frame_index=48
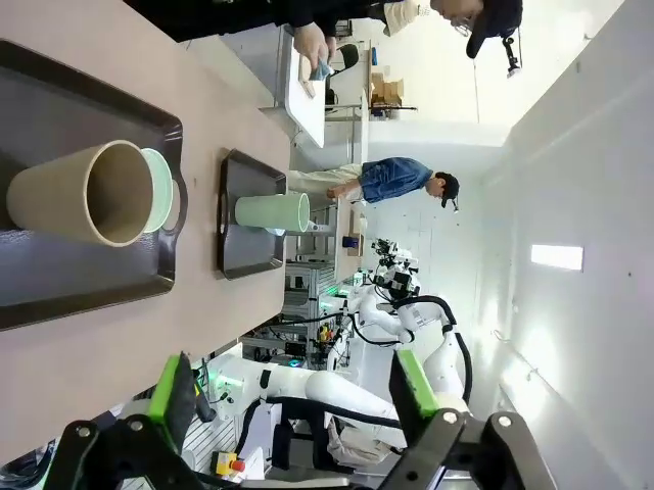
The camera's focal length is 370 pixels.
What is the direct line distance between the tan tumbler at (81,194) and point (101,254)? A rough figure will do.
Around 10 inches.
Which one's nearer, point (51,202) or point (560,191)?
Point (51,202) is nearer.
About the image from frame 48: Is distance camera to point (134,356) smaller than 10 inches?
no
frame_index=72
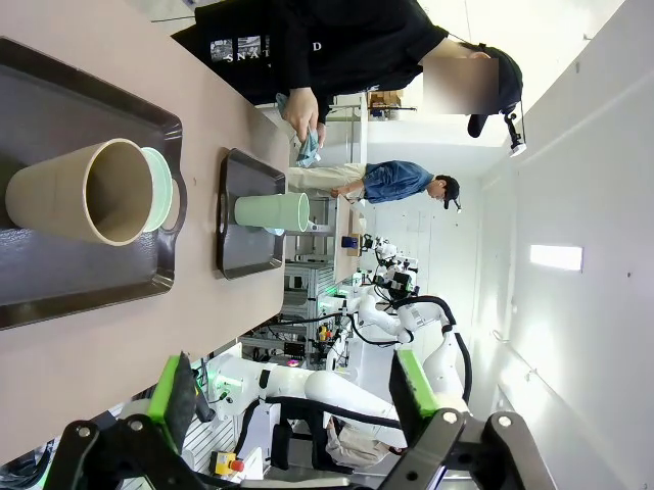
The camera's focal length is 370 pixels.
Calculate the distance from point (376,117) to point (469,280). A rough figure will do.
I get 99 inches.
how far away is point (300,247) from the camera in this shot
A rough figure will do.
The depth is 185 inches.
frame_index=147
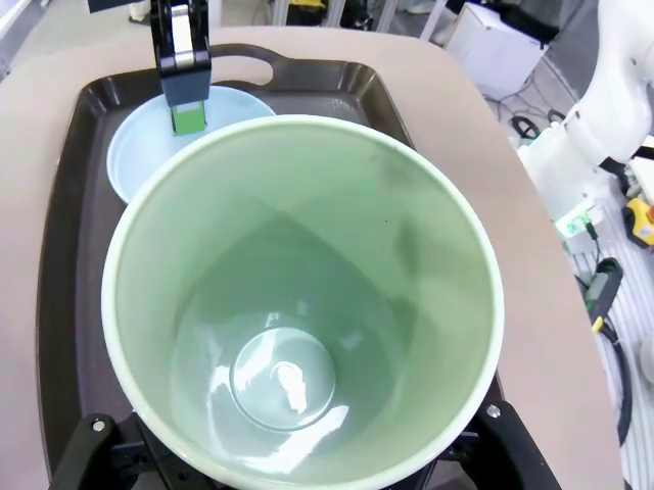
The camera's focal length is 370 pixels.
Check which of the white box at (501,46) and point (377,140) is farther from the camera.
The white box at (501,46) sits farther back.
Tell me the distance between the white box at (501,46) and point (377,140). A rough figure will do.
I get 78 inches.
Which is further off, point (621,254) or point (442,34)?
Farther: point (442,34)
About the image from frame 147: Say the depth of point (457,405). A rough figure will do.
That's 3 inches.
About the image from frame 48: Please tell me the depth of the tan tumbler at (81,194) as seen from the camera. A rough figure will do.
It's 9 inches away.
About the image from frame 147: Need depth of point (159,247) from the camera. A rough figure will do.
Approximately 4 inches.
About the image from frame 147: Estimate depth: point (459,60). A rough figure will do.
66 inches from the camera.
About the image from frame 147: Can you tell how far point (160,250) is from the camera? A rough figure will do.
Estimated at 4 inches.
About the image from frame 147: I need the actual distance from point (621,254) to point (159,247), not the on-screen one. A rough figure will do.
About 30 inches, straight-line.
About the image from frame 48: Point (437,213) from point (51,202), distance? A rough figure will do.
It's about 200 inches.
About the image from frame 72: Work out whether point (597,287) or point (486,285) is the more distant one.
The farther one is point (486,285).
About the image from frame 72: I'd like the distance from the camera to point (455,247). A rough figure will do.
The camera is 193 inches from point (455,247).
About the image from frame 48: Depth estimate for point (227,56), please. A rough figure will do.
Looks like 95 inches.
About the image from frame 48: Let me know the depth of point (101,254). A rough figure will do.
It's roughly 17 inches from the lens.
